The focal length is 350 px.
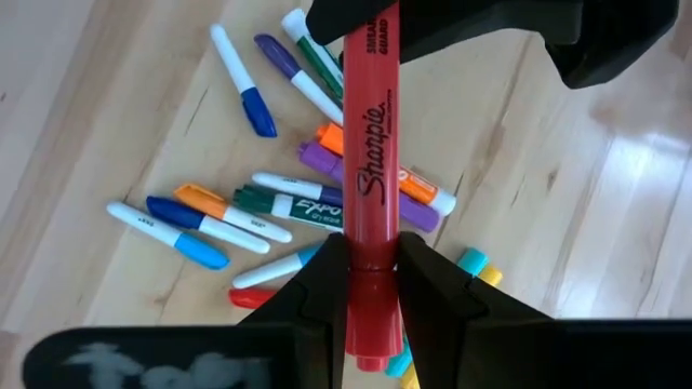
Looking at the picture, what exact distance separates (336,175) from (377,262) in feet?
0.540

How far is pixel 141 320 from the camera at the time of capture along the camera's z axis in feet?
0.809

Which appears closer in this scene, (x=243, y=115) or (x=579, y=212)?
(x=243, y=115)

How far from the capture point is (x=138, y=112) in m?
0.241

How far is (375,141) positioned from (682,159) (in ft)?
1.336

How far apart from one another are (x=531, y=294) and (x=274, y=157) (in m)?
0.254

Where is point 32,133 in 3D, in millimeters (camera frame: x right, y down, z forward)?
(-203, -38, 228)

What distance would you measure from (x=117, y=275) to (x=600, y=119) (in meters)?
0.422

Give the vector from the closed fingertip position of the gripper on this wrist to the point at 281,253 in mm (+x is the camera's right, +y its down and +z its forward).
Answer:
(-57, 28, 155)

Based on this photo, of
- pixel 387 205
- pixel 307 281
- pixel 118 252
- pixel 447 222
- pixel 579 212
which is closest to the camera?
pixel 307 281

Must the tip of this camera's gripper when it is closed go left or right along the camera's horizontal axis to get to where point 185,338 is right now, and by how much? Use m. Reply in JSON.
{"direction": "left", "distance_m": 0.026}

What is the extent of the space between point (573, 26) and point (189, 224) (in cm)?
23.4

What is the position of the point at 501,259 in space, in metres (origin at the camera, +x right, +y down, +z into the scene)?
(0.137, 0.059, 0.305)

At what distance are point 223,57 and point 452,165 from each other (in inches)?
7.67

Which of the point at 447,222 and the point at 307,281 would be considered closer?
the point at 307,281

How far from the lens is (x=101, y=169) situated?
238 millimetres

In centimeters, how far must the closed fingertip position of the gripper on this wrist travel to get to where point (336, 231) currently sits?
15.3

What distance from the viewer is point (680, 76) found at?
34.0cm

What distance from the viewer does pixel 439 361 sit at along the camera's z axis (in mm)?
71

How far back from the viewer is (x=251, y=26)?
255mm

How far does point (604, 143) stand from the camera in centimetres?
32.4

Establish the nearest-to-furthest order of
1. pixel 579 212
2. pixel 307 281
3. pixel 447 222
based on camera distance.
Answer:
1. pixel 307 281
2. pixel 447 222
3. pixel 579 212

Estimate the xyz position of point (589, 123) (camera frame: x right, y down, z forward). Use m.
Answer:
(0.226, -0.062, 0.320)

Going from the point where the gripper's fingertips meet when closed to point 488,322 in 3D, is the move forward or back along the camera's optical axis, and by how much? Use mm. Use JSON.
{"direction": "back", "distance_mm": 53}

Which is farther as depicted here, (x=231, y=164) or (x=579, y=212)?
(x=579, y=212)

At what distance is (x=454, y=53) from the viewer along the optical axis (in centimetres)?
28.9

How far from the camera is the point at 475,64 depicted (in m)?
0.293
